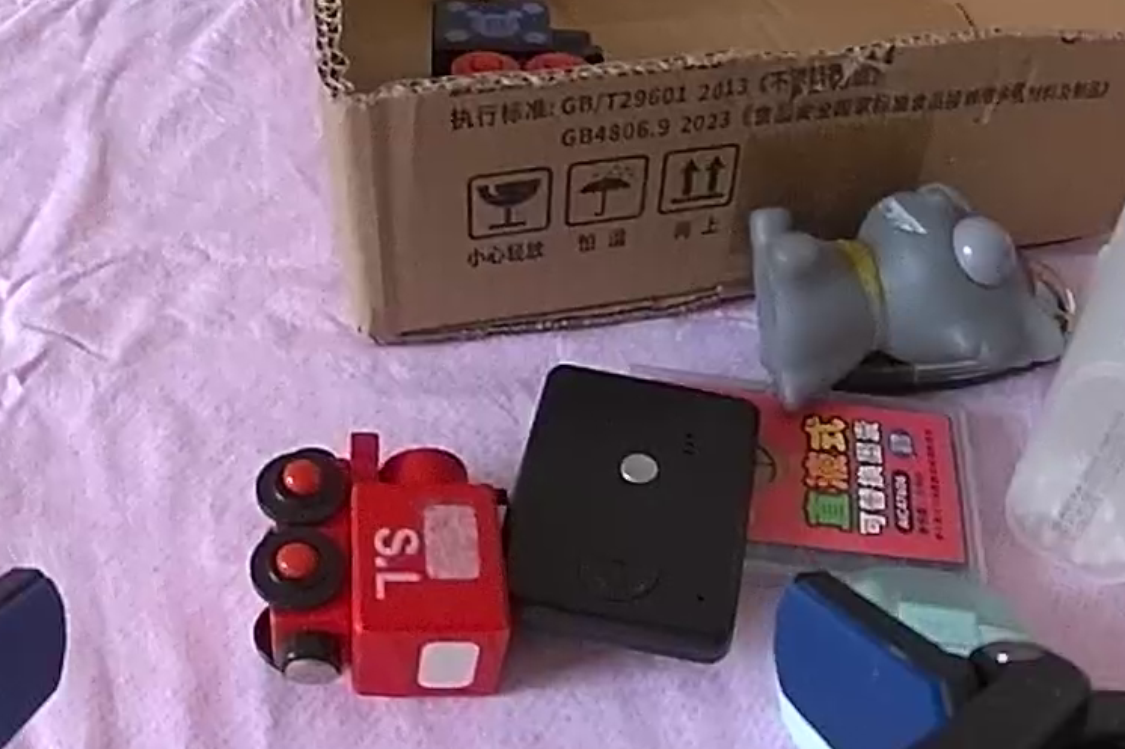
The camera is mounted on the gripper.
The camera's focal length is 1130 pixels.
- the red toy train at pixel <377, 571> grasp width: 0.05 m
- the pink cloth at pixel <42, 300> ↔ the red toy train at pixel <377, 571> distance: 0.15 m
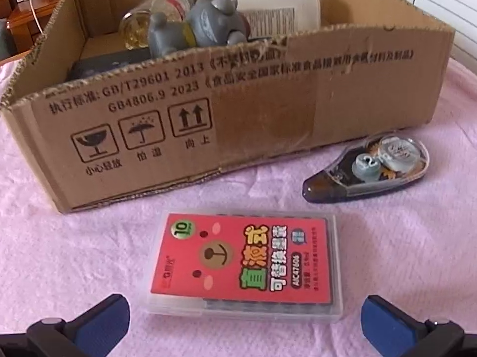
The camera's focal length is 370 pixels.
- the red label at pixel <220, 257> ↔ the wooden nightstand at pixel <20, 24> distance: 0.87 m
